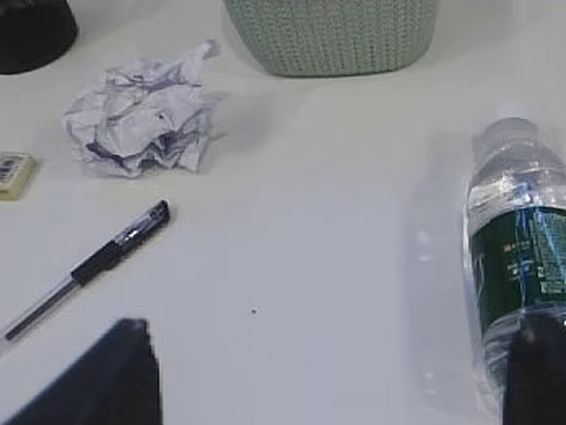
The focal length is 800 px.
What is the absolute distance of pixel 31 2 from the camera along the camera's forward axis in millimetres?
579

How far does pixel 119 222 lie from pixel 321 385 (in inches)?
6.74

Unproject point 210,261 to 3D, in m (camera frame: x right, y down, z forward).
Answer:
(-0.041, 0.028, 0.461)

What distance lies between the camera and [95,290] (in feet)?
1.517

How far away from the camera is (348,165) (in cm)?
49.0

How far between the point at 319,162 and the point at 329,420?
17.2 cm

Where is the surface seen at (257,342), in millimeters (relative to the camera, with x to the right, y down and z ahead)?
(-13, 67, 420)

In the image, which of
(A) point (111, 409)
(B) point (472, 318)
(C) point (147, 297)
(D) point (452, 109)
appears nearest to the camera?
(A) point (111, 409)

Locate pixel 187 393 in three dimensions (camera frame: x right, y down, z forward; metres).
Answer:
(-0.047, 0.090, 0.409)

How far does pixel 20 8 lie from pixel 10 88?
60mm

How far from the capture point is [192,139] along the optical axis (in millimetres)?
502

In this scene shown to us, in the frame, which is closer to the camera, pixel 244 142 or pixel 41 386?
pixel 41 386

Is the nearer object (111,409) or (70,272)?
(111,409)

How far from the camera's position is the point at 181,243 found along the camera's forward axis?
0.473m

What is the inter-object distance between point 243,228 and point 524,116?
0.174 meters

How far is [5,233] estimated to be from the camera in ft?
1.654

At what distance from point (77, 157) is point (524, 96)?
0.284 metres

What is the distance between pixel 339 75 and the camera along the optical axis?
1.794ft

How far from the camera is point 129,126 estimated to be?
497 millimetres

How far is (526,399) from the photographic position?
106 millimetres

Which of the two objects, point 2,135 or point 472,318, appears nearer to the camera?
point 472,318

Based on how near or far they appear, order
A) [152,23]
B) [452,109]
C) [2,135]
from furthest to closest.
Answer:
1. [152,23]
2. [2,135]
3. [452,109]

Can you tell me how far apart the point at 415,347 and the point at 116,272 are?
17.8cm
